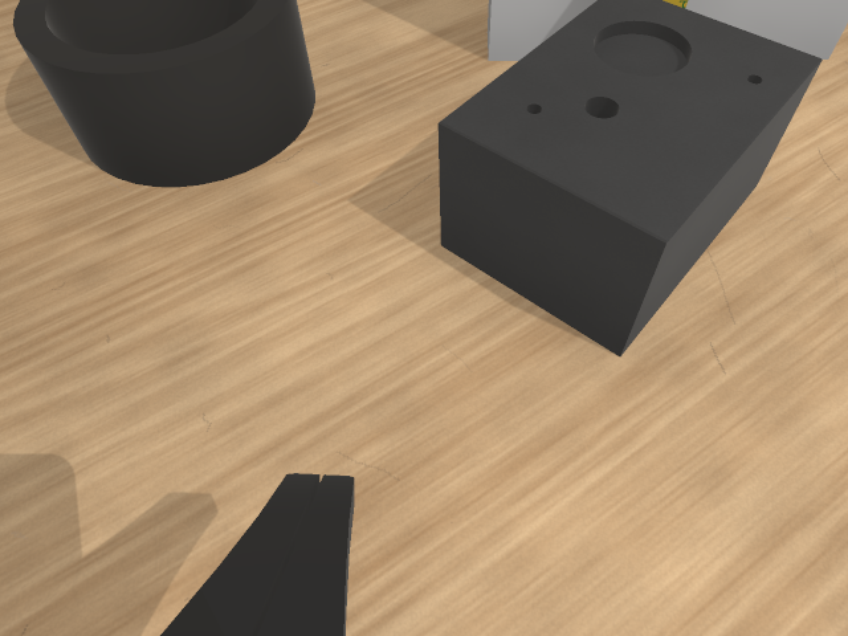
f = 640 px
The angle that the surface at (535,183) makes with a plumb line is 1°.
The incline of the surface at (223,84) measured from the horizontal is 90°.
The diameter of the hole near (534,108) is 0.4 centimeters.
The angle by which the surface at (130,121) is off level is 90°.
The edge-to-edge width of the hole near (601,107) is 1.0 centimeters.
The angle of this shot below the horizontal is 55°.
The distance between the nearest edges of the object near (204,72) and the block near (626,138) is 8.0 centimeters.
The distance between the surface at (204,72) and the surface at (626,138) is 13.5 centimeters.
